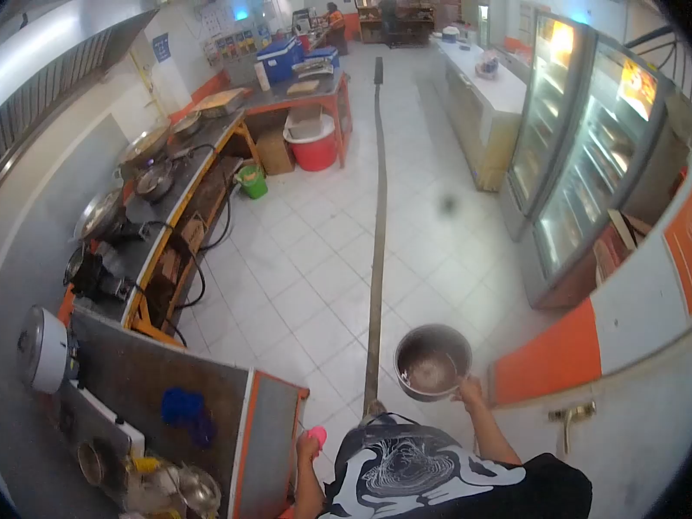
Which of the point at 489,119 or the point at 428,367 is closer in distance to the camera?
the point at 428,367

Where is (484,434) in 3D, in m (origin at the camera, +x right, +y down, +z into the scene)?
(0.315, 0.391, 0.442)

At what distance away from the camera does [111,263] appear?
1092mm

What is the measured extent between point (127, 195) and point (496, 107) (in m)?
2.771

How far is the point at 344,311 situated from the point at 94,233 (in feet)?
6.023

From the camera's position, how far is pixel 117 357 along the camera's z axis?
32.67 inches

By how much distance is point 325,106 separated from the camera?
2.137 metres

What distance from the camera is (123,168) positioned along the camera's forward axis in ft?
4.744

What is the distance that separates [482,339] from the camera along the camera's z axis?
1560 millimetres

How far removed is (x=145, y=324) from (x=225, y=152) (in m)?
2.169

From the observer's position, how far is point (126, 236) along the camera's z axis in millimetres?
1235

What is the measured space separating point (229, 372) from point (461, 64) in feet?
10.158

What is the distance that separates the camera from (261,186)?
2.474 m

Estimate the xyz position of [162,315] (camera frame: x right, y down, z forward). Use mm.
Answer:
(-1301, 408, 1546)

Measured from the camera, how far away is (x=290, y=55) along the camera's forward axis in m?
2.090

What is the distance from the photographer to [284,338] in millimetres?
1690

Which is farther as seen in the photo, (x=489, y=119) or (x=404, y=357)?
(x=489, y=119)

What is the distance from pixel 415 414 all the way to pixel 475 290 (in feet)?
3.034

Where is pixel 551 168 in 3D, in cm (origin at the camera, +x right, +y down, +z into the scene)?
(136.3, -58.1, 128.7)

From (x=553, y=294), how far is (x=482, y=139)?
1.374 m
